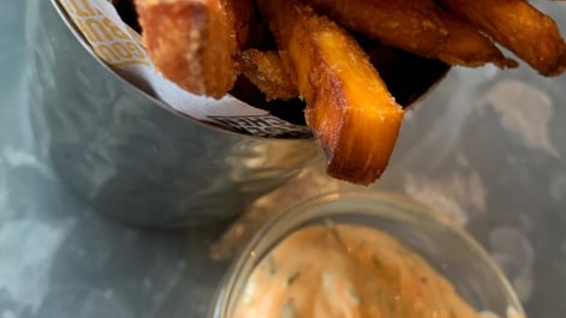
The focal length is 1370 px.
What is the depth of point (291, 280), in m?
0.298
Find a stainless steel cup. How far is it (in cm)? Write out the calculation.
Location: (137, 136)
Edges: (29, 66), (248, 203)
Apparent size = sqrt((248 - 29)^2 + (203 - 66)^2) = 258 px
True size: about 5.1 cm
Depth = focal length * true size / apparent size = 1370 * 5.1 / 258 = 27.1 cm
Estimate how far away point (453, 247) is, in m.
0.321
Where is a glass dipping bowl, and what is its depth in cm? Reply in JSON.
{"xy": [447, 262], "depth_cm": 32.1}
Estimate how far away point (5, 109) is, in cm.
31.8
